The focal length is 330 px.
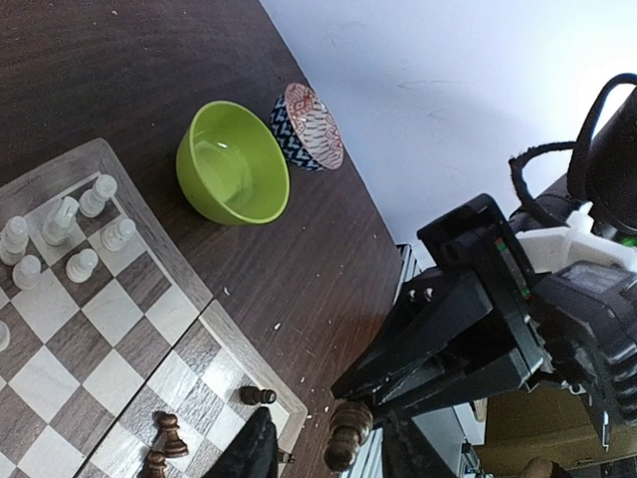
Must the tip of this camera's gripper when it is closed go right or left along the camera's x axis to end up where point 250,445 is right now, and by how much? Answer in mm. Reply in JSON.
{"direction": "left", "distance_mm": 19}

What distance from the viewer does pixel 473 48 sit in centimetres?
46.8

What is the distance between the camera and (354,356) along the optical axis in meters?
0.42

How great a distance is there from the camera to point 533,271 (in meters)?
0.12

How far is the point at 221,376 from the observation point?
8.77 inches

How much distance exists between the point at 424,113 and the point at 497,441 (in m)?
2.68

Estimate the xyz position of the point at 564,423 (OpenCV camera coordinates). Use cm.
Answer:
(187.3, 138.2, 194.3)

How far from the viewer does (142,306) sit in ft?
0.62

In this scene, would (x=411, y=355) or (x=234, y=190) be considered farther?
(x=234, y=190)

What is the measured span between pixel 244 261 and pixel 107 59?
0.23m

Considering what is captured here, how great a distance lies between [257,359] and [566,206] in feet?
0.79

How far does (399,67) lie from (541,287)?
1.837ft

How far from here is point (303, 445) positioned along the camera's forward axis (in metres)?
0.30

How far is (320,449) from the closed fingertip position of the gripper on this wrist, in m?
0.28

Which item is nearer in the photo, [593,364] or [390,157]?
[593,364]

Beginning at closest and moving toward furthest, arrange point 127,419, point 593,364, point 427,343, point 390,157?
point 593,364, point 427,343, point 127,419, point 390,157

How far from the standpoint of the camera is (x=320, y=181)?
476 millimetres

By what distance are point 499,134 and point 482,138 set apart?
3.4cm

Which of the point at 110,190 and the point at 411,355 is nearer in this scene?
the point at 411,355

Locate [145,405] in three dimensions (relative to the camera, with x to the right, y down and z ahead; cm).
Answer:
(-11.0, 9.5, 16.7)

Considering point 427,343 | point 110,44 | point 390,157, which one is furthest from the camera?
point 390,157

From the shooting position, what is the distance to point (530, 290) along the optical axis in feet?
0.40

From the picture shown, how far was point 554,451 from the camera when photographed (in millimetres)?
1883

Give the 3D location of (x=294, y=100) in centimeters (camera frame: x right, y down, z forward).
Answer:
(-4.3, -18.9, 39.8)

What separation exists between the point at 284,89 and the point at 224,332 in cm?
37.1

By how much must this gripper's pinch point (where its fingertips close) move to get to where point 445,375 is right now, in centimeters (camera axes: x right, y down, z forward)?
(4.9, 0.2, 3.8)

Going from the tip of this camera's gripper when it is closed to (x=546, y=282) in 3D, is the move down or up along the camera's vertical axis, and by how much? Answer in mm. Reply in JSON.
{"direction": "up", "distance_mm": 43}
